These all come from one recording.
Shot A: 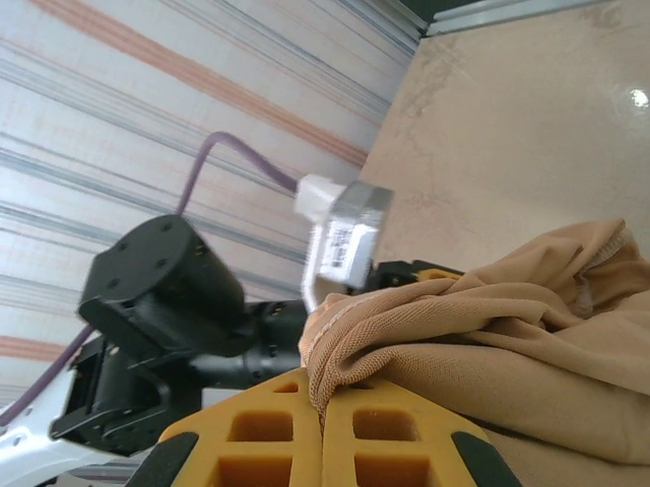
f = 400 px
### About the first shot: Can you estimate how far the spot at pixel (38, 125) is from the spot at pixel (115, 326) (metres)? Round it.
0.52

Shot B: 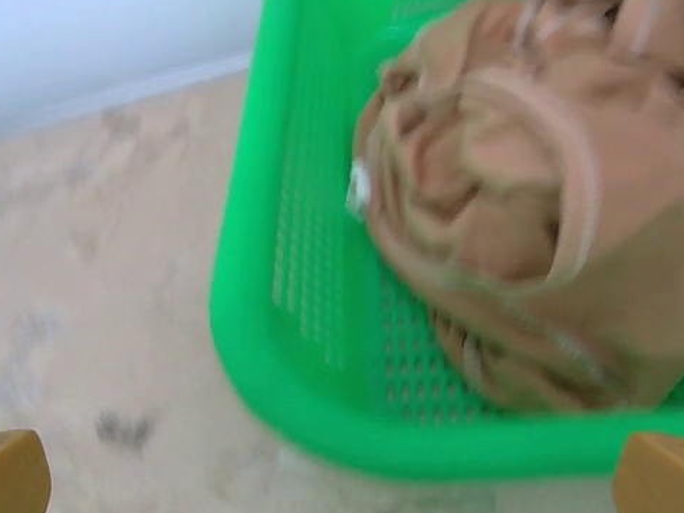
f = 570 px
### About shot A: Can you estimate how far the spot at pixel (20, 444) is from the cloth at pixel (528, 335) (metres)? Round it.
0.32

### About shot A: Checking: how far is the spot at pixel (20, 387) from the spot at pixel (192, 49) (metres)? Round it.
0.64

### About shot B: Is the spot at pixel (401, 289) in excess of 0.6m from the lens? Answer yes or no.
No.

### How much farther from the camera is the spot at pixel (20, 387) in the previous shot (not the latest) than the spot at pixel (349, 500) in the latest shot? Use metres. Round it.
0.45

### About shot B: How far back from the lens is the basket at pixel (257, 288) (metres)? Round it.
0.19

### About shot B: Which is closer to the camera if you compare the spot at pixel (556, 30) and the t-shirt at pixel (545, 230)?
t-shirt at pixel (545, 230)

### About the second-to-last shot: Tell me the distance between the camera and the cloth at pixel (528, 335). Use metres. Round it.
0.10

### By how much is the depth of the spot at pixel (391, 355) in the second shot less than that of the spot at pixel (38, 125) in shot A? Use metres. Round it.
0.31

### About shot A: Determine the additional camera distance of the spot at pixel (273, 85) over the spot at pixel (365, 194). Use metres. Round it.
0.48

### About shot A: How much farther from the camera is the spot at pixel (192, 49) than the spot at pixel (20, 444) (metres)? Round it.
0.35

